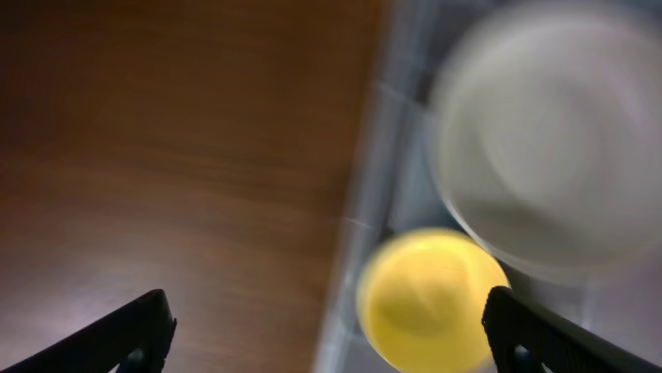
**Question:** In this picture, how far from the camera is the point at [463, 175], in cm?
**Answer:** I'd say 30.4 centimeters.

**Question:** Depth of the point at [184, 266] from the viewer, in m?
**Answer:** Close to 0.346 meters.

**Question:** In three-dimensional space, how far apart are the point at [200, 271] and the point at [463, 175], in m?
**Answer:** It comes to 0.277 meters.

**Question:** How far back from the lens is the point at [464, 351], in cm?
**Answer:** 30.0 centimeters or so.

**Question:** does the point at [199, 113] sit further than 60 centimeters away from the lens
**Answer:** No.

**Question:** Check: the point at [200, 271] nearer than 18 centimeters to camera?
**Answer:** No.

